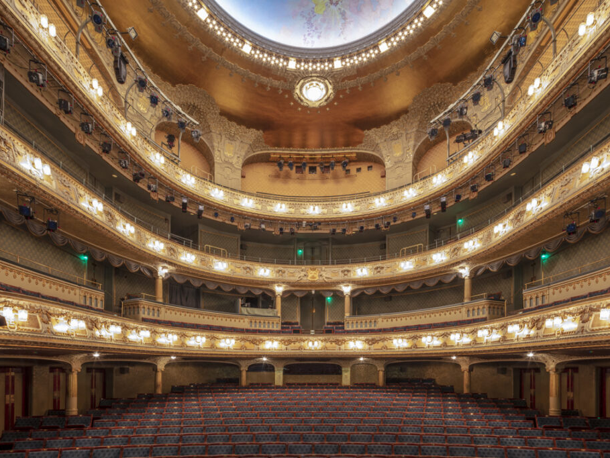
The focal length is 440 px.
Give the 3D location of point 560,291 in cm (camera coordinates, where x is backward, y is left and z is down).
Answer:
(-1449, -846, 207)

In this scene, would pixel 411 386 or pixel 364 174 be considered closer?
pixel 411 386

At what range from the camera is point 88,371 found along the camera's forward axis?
736 inches

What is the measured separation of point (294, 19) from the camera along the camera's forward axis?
25.8 metres

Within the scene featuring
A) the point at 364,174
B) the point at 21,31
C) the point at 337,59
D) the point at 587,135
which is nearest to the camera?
the point at 21,31

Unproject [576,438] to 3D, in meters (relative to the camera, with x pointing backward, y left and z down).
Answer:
(-11.40, -7.08, 5.46)

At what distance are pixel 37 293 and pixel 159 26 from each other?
13268mm

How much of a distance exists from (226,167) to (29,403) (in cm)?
1604

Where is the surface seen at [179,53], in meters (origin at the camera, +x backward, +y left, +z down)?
(-22.04, 6.18, -8.65)

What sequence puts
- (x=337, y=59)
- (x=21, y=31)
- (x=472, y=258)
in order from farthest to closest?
(x=337, y=59)
(x=472, y=258)
(x=21, y=31)

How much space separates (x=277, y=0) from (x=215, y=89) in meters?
6.20

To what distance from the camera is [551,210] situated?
13827 millimetres

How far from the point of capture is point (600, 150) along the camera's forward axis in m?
11.7

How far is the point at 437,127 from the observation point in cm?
2069

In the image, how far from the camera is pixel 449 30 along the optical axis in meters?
20.4

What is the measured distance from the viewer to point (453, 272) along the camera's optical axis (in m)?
21.4

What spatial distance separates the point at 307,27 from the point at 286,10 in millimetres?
1534

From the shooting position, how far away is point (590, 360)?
49.0 feet

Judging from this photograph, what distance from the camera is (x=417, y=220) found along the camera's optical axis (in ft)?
82.9

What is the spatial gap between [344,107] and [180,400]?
17.8 m

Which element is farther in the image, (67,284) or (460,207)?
(460,207)

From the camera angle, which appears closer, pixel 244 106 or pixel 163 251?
pixel 163 251

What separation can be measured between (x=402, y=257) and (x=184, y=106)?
14.6 meters
